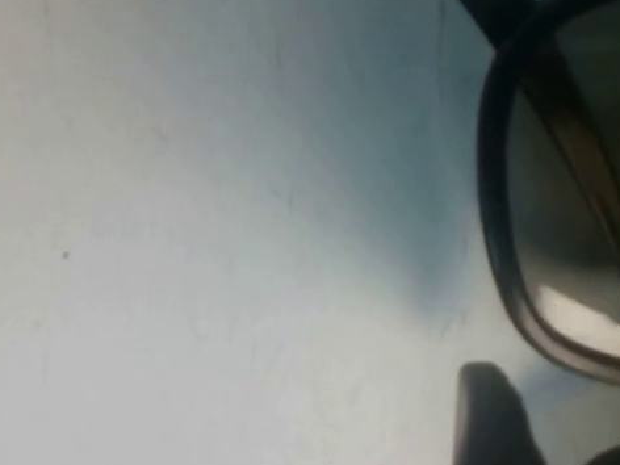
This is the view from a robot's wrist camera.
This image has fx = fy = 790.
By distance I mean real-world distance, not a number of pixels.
The spot at pixel (x=272, y=336) and the spot at pixel (x=172, y=420) sit about 2.5 centimetres from each other.
Judging by eye, the spot at pixel (x=392, y=392) is 14.3 centimetres from the camera.
The camera sees the spot at pixel (x=497, y=5) at a depth of 12.1 centimetres.
Between the spot at pixel (x=138, y=346) and the spot at pixel (x=497, y=5), the distance is 8.2 centimetres.
